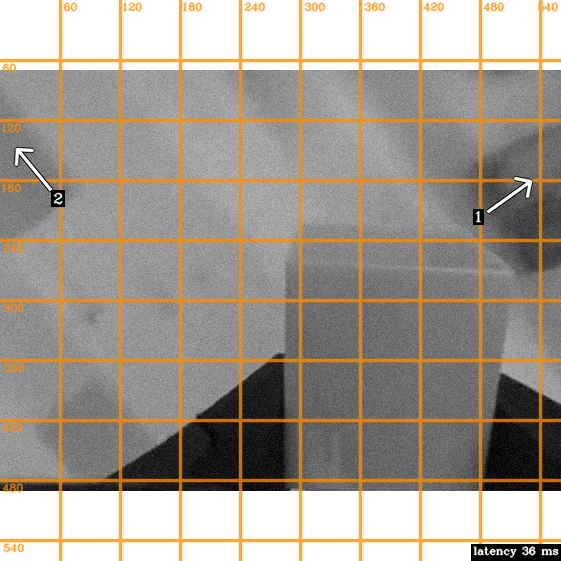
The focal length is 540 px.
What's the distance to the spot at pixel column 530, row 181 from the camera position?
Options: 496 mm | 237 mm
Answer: 237 mm
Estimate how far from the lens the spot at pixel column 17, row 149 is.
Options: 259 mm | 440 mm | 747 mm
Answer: 259 mm
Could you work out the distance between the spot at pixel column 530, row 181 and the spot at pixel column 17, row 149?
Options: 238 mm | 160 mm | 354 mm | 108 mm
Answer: 238 mm
